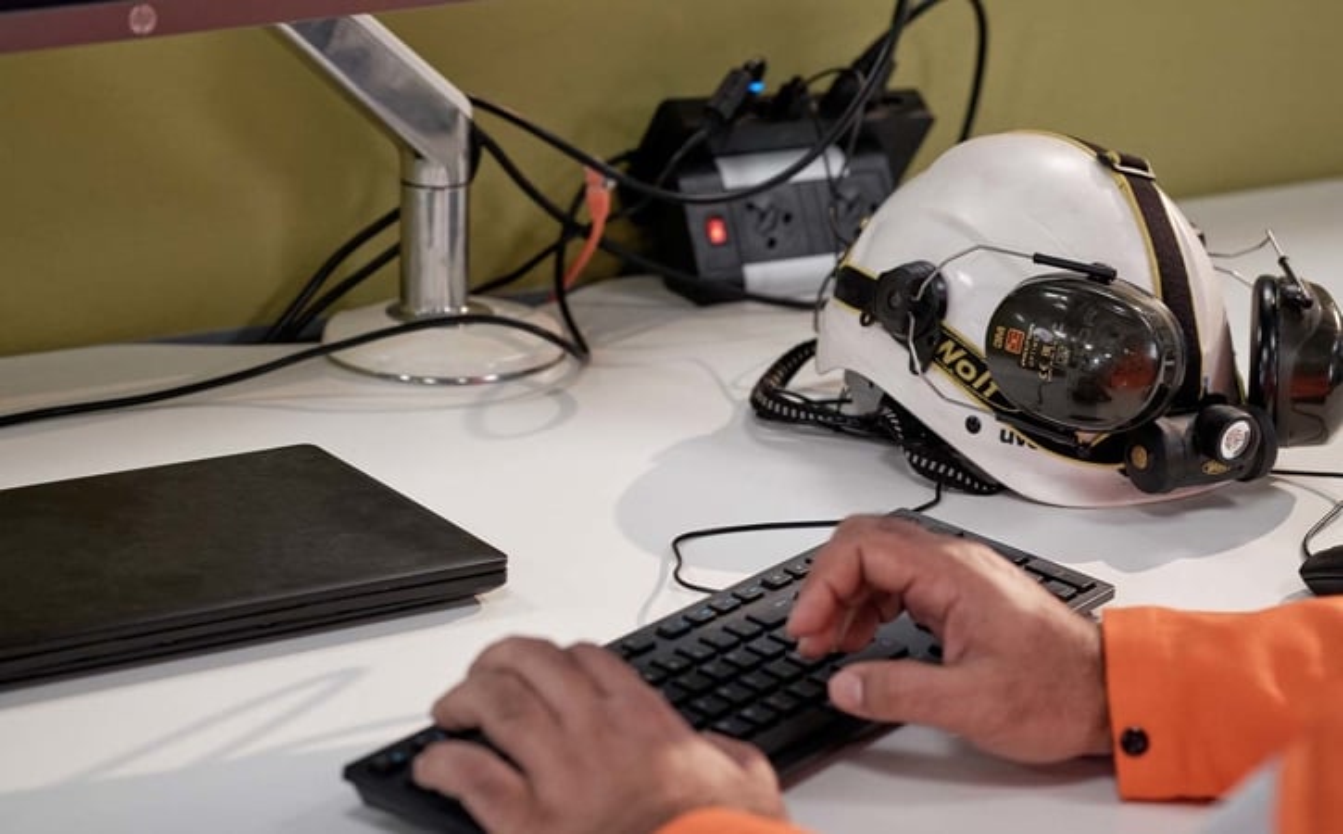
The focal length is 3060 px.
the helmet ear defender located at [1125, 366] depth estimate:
5.5 ft
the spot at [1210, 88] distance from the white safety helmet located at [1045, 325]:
2.7 ft
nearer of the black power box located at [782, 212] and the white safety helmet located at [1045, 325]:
the white safety helmet
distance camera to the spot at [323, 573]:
5.2 ft
